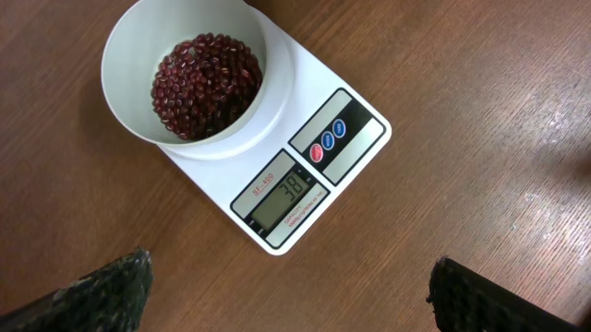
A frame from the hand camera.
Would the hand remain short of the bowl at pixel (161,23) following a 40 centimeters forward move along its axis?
Nope

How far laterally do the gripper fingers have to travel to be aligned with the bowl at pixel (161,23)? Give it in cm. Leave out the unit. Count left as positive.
+10.5

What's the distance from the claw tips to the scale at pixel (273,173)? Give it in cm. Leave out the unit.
16.3

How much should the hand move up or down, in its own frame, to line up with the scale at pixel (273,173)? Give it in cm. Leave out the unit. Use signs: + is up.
-4.5

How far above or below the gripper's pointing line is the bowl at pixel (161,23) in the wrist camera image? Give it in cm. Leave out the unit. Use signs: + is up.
+7.1

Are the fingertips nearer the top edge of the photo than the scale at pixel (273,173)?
Nope

